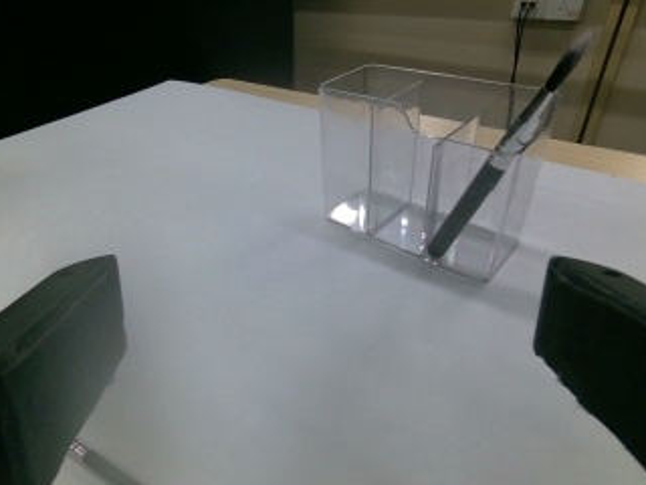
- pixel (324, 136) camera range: 29.4 cm
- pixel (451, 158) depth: 24.1 cm
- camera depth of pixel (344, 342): 23.8 cm
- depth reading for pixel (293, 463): 18.5 cm
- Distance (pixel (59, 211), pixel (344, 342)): 27.7 cm
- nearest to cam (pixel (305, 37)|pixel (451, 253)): Pixel (451, 253)
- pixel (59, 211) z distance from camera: 35.8 cm
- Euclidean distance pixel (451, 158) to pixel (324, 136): 9.0 cm
